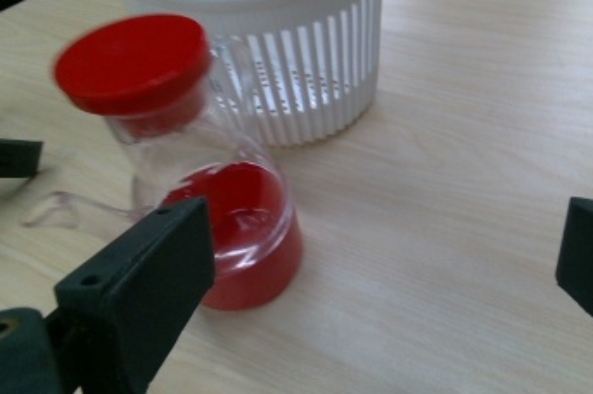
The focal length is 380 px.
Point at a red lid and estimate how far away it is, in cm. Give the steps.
Position in the image: (128, 69)
Opposite edges: (61, 87), (206, 45)
Size in the image = √((206 − 61)² + (87 − 45)²) = 151 px
Physical size ≈ 3.9 cm
Distance from the camera = focal length × physical size / size in the image = 380 × 3.9 / 151 = 9.8 cm
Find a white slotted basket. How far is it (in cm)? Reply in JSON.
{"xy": [306, 21], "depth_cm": 17.7}
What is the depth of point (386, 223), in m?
0.204
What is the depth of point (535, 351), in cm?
15.8
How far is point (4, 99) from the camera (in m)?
0.306
